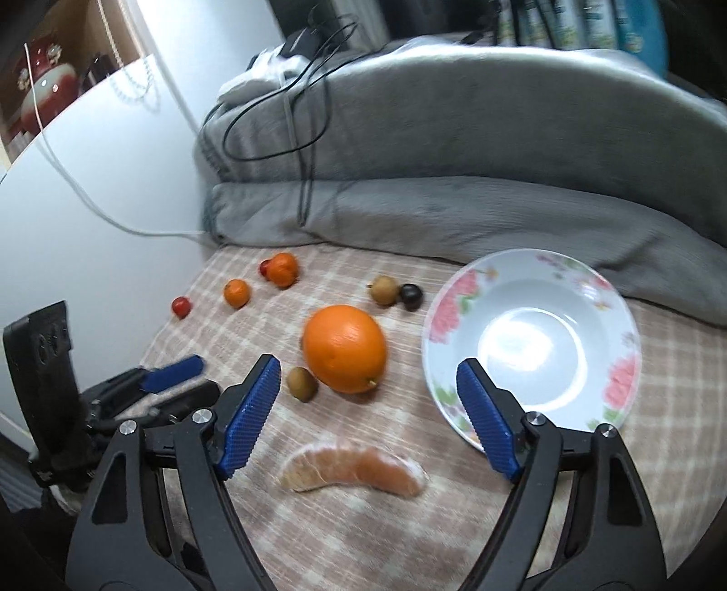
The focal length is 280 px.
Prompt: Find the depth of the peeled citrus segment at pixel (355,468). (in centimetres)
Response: 16.8

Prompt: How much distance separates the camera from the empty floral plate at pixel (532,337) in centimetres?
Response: 20.2

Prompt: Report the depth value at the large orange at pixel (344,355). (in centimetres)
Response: 19.5

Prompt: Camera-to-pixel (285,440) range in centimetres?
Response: 21.2

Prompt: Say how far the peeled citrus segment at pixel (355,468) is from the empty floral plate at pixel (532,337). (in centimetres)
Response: 17.4

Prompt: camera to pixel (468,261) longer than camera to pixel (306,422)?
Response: yes

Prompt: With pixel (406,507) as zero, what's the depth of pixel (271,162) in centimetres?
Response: 21.2

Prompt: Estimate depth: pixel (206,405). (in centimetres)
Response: 14.5

